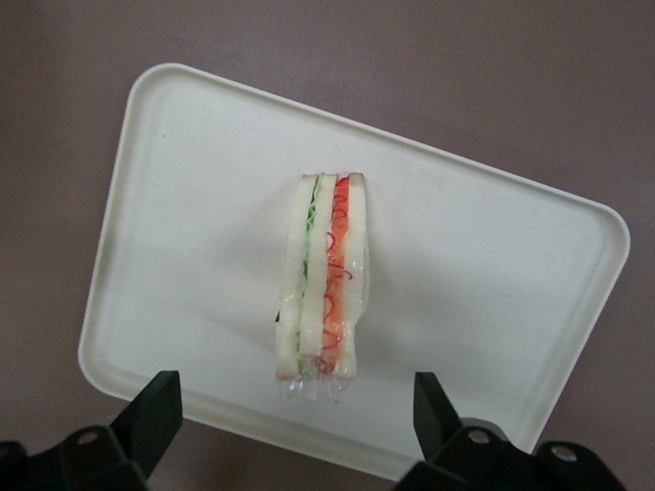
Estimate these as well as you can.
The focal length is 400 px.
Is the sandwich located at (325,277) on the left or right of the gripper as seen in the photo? right
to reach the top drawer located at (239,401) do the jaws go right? not visible
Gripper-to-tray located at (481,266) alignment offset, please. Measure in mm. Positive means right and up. (128, 17)
